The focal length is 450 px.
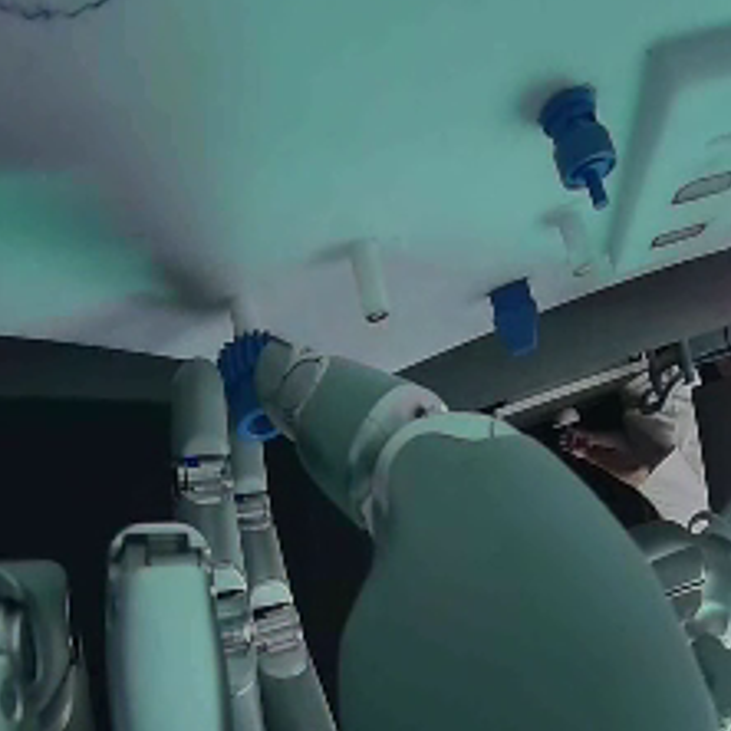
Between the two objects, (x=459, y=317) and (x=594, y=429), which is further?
(x=594, y=429)

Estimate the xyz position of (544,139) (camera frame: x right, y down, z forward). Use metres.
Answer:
(0.046, -0.050, 0.111)

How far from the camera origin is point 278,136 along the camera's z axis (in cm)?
8.8

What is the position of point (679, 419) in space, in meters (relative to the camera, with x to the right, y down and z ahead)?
(1.095, 0.085, 1.342)

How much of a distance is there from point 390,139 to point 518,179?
0.046 m

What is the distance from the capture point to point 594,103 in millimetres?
96

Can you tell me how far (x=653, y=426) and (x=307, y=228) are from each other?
71.05 inches

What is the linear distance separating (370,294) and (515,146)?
2.08 inches

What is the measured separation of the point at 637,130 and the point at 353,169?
76mm

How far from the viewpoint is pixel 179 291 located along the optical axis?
12.6 cm

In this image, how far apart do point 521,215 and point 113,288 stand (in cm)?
12.5

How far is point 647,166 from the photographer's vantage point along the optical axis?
11.3 centimetres

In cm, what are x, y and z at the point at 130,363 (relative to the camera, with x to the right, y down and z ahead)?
(-9.1, -0.4, 16.1)

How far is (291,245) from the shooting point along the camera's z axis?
126mm

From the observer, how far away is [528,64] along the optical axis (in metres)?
0.086

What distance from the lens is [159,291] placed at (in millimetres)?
121

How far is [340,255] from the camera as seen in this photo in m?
0.140

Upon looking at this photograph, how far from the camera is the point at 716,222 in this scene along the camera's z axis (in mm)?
155

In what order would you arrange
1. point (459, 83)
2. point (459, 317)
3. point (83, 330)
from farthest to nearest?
point (459, 317)
point (83, 330)
point (459, 83)

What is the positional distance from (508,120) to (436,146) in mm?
18

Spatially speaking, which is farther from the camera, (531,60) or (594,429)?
(594,429)

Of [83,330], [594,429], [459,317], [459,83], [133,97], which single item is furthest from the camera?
[594,429]

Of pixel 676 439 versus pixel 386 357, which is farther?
pixel 676 439
